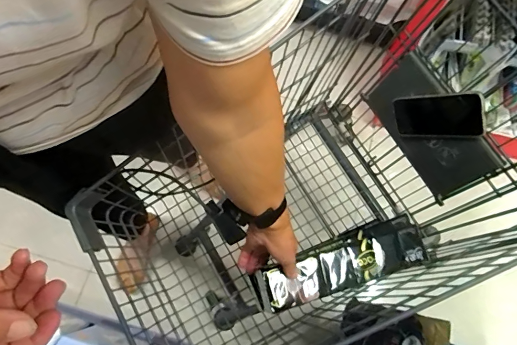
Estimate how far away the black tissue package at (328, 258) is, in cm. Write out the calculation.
Edge pixels: (254, 290), (418, 231)
Physical span ≈ 32.0 cm
Apparent span = √((418 - 254)² + (290 - 231)²) = 174 px
Focal length ≈ 360 px
Depth = focal length × physical span / apparent span = 360 × 32.0 / 174 = 66.2 cm
